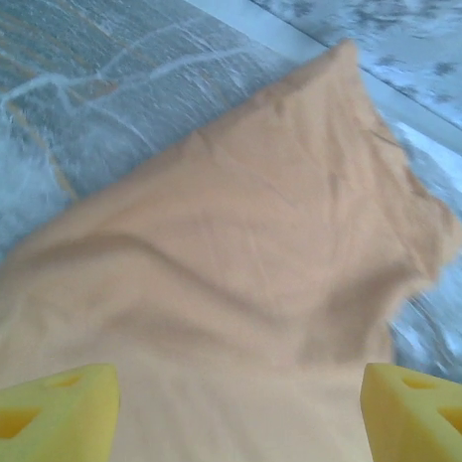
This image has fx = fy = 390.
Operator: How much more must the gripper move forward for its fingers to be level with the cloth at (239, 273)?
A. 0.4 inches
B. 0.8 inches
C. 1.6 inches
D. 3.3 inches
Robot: D
